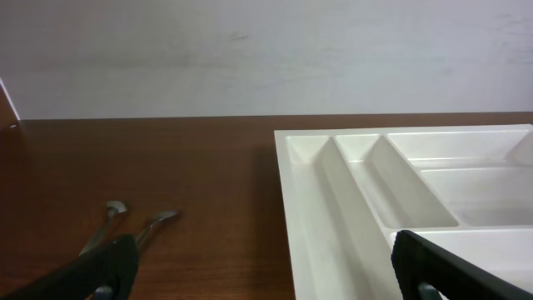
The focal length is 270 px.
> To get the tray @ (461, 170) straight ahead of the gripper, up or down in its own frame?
down
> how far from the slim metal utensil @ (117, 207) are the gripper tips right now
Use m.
0.327 meters
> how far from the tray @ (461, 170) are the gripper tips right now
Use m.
0.446 meters
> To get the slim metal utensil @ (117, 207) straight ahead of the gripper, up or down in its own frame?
down
